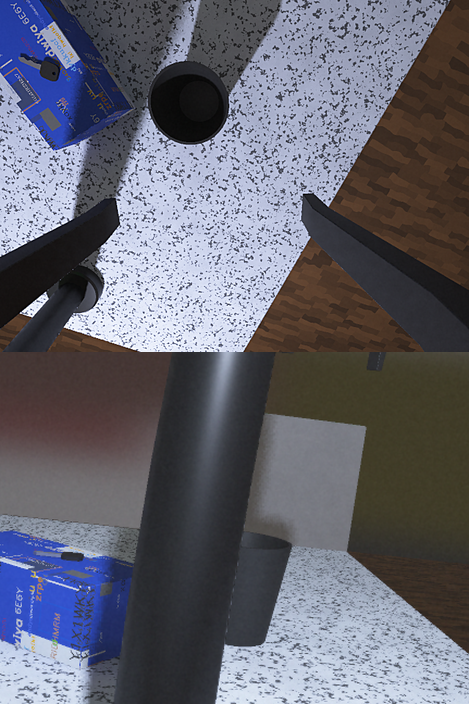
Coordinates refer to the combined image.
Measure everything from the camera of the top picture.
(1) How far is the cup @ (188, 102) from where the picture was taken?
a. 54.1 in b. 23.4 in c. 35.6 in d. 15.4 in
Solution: d
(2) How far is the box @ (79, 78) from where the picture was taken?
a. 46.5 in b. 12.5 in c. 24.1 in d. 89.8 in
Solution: b
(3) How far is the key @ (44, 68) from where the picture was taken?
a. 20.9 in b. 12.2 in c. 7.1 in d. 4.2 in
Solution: b
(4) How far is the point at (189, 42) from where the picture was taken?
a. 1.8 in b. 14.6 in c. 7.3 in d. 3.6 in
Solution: b
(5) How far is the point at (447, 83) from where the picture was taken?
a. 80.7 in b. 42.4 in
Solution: b
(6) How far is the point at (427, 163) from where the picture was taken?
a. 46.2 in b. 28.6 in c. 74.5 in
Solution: a
